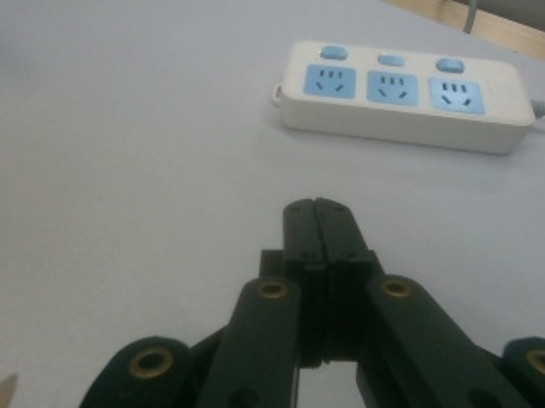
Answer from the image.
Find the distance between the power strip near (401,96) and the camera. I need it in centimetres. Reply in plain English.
The photo places the power strip near (401,96) at a depth of 24.2 cm.

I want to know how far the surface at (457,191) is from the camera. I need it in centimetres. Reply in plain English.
The depth at the surface at (457,191) is 23.5 cm.

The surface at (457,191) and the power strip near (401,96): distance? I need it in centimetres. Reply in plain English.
The distance of the surface at (457,191) from the power strip near (401,96) is about 7.2 cm.

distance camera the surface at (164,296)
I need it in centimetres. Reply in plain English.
The distance from the camera to the surface at (164,296) is 19.4 cm.

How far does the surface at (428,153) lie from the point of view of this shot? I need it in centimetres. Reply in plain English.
From where the picture was taken, the surface at (428,153) is about 25.3 cm away.

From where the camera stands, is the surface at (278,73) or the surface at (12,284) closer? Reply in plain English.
In this photo, of the surface at (278,73) and the surface at (12,284), the one closer to the camera is the surface at (12,284).

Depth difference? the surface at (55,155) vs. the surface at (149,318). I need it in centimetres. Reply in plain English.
The surface at (55,155) sits deeper in the scene than the surface at (149,318), by 6.1 cm.

